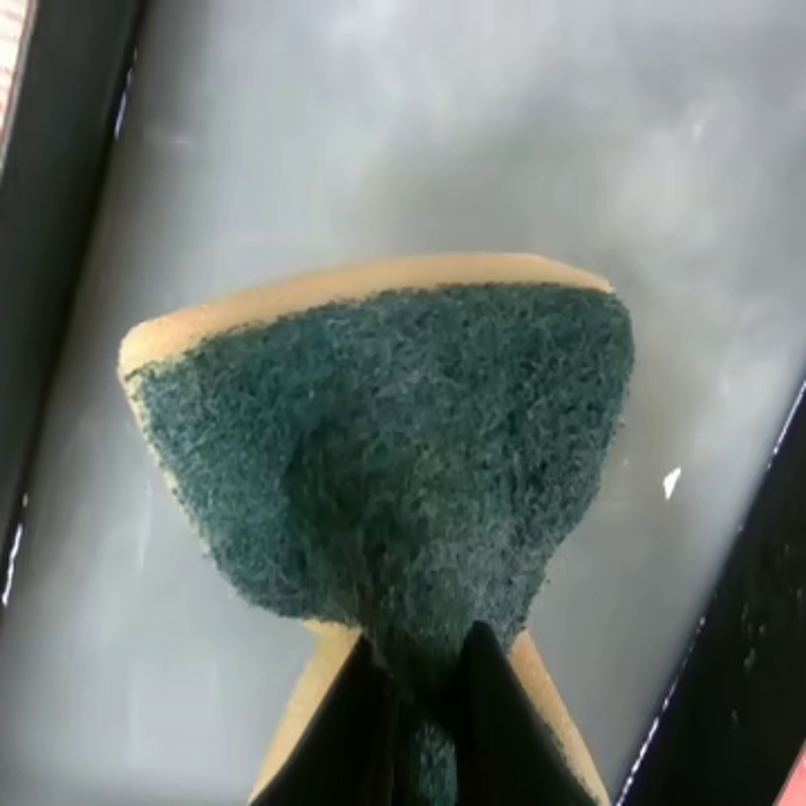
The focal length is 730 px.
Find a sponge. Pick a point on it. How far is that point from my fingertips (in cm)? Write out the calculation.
Where the fingertips would meet: at (423, 662), depth ≈ 9.5 cm
Sponge: at (377, 401), depth ≈ 7.7 cm
Ahead = object depth − fingertip depth = 7.7 − 9.5 = -1.8 cm
Right of the fingertips ≈ -0.5 cm
Down from the fingertips ≈ -3.4 cm
Distance = √(ahead² + right² + down²) = √((-1.8)² + (-0.5)² + (-3.4)²) = 3.9 cm
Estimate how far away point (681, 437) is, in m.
0.18
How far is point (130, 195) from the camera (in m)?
0.14
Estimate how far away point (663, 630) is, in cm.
19.9
